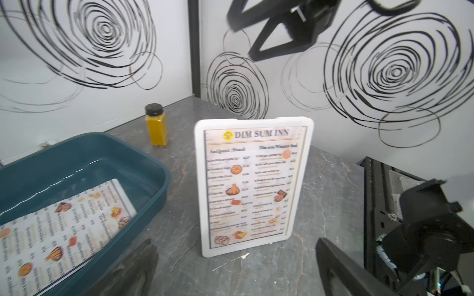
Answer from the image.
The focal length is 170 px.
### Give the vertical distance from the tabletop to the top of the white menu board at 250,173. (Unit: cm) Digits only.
20.9

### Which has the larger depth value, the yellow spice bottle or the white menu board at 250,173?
yellow spice bottle

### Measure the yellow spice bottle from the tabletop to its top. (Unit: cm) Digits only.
10.8

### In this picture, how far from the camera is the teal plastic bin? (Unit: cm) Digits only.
34.9

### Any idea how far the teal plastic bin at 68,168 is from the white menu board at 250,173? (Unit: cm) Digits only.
39.2

